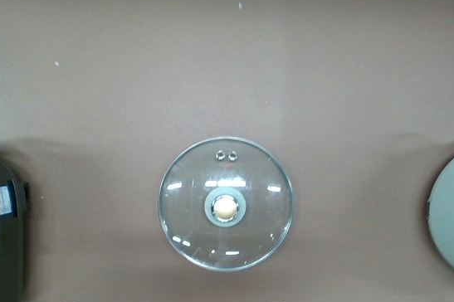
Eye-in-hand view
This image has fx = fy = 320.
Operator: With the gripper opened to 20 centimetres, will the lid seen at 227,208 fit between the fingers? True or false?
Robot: false
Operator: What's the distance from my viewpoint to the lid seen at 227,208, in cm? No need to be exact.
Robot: It's 52 centimetres away.
